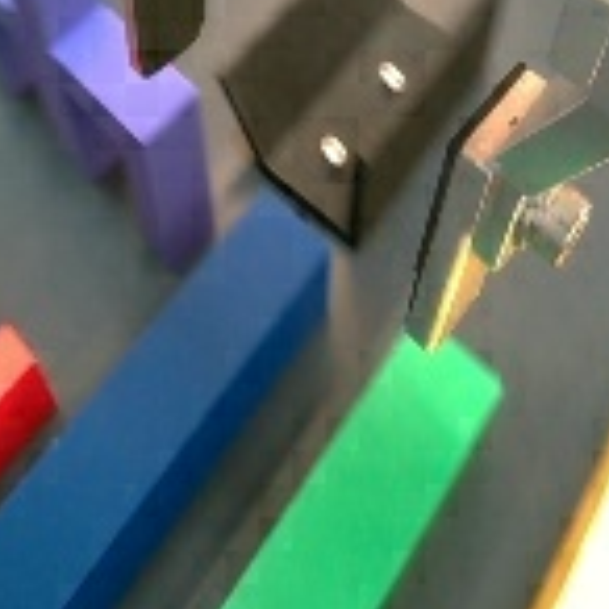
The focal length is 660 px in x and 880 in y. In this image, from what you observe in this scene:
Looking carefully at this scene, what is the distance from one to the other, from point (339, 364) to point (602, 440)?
0.108m

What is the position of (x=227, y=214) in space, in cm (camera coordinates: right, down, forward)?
(-3.8, -3.3, 32.1)

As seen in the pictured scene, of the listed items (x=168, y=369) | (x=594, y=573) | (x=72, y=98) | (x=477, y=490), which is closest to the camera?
(x=594, y=573)

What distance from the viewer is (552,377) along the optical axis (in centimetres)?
28.6

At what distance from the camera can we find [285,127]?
1.092ft

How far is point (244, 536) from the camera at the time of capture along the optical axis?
255 millimetres

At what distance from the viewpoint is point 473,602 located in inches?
9.72

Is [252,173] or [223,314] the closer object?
[223,314]

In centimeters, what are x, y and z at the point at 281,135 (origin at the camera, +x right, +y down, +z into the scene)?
(-1.2, -6.4, 33.2)

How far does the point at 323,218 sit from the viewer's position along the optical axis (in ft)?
1.036

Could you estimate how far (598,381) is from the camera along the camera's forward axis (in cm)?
28.6

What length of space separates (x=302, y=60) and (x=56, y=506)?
20.6cm

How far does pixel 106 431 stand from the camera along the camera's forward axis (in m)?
0.232

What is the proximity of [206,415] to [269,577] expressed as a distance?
0.050 meters

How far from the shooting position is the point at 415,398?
0.240 meters

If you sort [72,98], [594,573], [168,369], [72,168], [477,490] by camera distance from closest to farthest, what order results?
[594,573], [168,369], [477,490], [72,98], [72,168]

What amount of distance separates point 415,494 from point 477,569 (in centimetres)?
4.6

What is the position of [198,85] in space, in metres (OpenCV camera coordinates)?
(-0.059, -0.091, 0.358)

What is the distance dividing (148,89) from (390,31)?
0.162m

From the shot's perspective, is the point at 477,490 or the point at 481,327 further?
the point at 481,327

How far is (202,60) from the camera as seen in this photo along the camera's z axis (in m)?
0.367

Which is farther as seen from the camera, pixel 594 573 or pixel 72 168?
pixel 72 168

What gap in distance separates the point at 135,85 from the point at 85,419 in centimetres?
10.4
